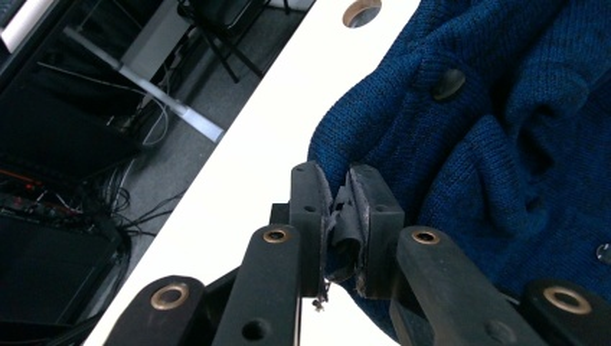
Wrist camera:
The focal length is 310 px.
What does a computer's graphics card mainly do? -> Renders images for display
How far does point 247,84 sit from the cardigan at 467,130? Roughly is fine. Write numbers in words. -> one thousand five hundred eleven millimetres
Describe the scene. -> A dark gripper with two jaws reaches over a white table towards a dark blue knitted garment with buttons. The table has a round hole near its edge. Beyond it are a grey floor, loose cables, a chair and other dark equipment.
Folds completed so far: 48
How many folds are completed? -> 48 folds have been completed so far.
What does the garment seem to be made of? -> Knitted fabric
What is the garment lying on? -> A white table
